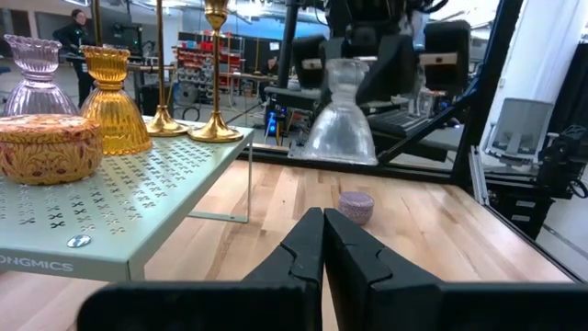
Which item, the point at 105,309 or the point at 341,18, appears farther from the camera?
the point at 341,18

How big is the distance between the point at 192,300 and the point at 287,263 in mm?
32

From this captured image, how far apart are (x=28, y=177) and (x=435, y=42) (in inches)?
13.53

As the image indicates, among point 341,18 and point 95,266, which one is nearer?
point 95,266

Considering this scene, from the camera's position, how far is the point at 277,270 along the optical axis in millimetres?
62

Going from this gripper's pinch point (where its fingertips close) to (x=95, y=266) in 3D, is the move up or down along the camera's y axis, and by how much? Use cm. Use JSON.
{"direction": "down", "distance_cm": 3.1}

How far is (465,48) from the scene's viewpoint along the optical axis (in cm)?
26.0

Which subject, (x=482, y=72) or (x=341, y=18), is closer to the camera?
(x=341, y=18)

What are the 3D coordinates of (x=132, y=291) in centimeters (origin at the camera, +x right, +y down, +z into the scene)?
(-1.9, 1.5, 3.5)

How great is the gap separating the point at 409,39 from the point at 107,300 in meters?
0.286

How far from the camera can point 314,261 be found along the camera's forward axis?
2.62 inches

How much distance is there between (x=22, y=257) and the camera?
0.484ft

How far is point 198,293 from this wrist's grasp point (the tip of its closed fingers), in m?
0.078

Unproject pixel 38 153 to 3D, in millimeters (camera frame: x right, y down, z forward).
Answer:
(-183, -11, 208)

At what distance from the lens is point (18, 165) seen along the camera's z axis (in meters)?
0.207

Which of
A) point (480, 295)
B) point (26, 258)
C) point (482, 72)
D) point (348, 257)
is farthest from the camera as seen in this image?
point (482, 72)

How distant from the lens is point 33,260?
0.484 ft

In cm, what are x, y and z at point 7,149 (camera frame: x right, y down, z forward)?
(-19.9, -1.3, 20.3)

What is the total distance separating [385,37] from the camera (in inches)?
10.15

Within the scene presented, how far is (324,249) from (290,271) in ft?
0.091

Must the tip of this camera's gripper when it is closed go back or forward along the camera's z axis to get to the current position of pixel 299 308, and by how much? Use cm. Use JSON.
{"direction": "back", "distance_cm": 7.4}

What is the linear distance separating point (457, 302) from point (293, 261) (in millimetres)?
37

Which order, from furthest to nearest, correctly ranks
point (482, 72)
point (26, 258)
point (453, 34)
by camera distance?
point (482, 72) → point (453, 34) → point (26, 258)

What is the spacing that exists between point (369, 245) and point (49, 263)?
0.533ft

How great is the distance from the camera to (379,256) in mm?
68

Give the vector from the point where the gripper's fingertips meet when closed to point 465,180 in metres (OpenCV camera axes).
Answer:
(0.394, 0.011, 0.599)

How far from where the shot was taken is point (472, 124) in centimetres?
68.8
